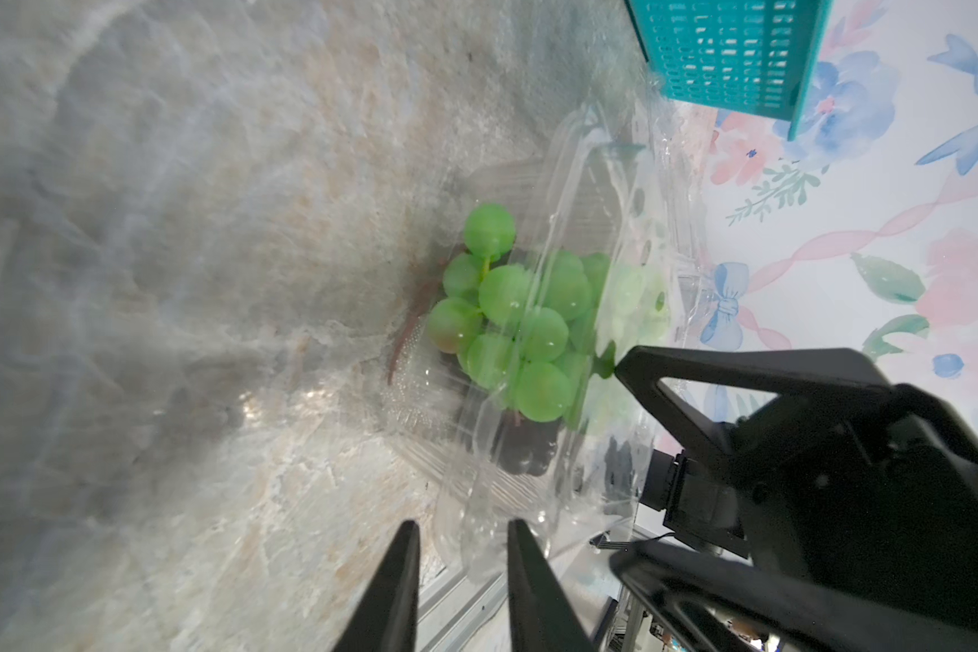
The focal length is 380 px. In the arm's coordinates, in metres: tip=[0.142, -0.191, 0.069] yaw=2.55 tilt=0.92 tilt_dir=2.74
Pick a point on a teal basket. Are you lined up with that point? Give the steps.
Teal basket: pixel (731, 32)
Spot straight below the gripper: (330, 444)
Offset right in the image ≈ 0.254 m
Offset up in the image ≈ 0.161 m
Image right, in the arm's axes = (cos(yaw), sin(yaw)) = (cos(2.55), sin(2.55)) = (-0.830, 0.558)
Image up, in the arm's axes = (-sin(yaw), cos(yaw)) = (-0.558, -0.830)
Move = offset right × image right + offset up × image up = 0.254 × (-0.830, 0.558) + 0.161 × (-0.558, -0.830) = (-0.301, 0.008) m
Goal = tip + move = (0.142, -0.191) + (-0.301, 0.008) = (-0.159, -0.183) m
Distance to move = √((-0.301)² + 0.008²) = 0.301 m
Lined up (within 0.02 m)? 0.301 ≥ 0.02, so no
